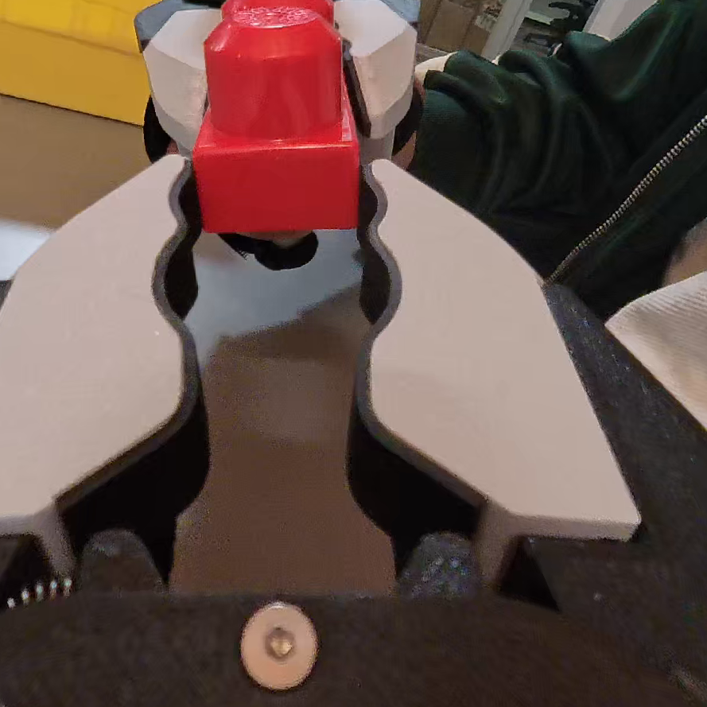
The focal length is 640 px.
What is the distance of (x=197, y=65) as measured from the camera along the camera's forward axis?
0.147 meters

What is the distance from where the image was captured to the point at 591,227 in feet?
1.387

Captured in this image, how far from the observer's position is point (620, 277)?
1.257 ft

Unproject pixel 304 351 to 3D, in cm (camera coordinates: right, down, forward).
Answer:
(-2.4, -0.4, 29.8)

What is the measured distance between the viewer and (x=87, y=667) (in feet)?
0.176

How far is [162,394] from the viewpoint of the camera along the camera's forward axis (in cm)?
7.7

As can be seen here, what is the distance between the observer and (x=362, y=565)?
0.232m

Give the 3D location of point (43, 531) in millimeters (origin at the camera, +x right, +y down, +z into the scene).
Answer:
(-31, 16, 65)

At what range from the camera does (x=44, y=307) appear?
8.5 centimetres

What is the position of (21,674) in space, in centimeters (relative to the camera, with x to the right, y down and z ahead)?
(-2.6, 2.3, 5.3)

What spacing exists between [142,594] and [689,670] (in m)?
0.045

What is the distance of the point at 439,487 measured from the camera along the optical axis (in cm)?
7.2

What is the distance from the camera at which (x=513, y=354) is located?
0.280ft
